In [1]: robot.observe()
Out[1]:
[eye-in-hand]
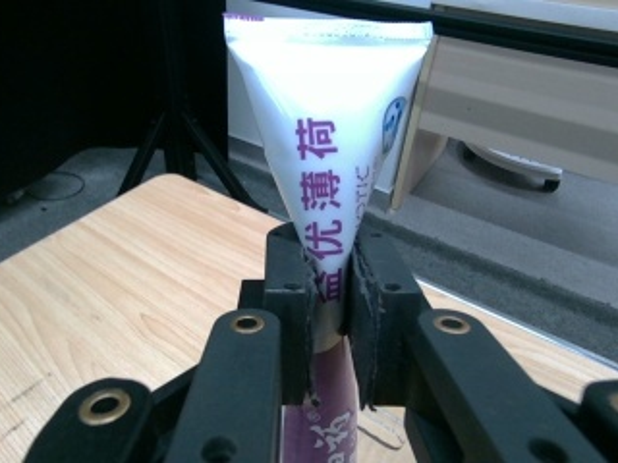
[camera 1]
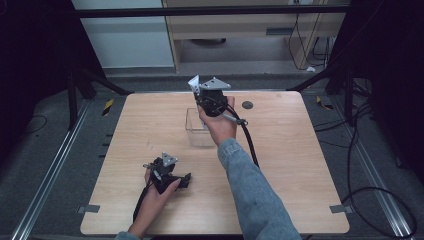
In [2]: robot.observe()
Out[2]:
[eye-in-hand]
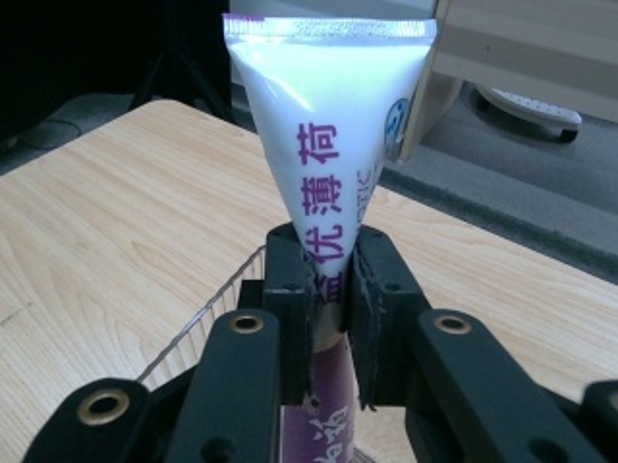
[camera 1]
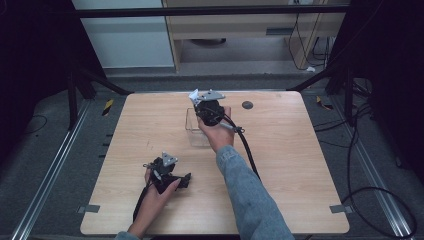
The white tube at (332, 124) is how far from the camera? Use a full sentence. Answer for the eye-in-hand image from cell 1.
The z-distance from the camera to the white tube at (332, 124) is 0.08 m.

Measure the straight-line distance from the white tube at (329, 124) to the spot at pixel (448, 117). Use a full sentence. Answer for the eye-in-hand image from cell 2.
The 3D distance between the white tube at (329, 124) and the spot at pixel (448, 117) comes to 1.77 m.

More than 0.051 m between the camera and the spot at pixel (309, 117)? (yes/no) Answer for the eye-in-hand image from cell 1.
Yes

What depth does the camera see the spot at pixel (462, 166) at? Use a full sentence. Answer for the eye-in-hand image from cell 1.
The spot at pixel (462, 166) sits 1.79 m from the camera.

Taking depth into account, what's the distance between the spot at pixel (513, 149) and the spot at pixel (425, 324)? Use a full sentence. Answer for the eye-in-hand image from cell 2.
Measured point to point, the spot at pixel (513, 149) and the spot at pixel (425, 324) are 1.68 m apart.

